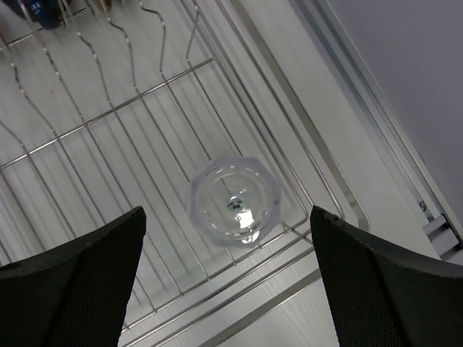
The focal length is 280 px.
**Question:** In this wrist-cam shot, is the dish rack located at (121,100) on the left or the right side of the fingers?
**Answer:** left

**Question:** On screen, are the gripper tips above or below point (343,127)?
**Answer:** below

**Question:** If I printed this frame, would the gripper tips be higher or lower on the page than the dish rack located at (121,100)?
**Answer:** lower

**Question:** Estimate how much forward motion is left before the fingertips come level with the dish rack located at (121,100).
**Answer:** approximately 17.9 cm

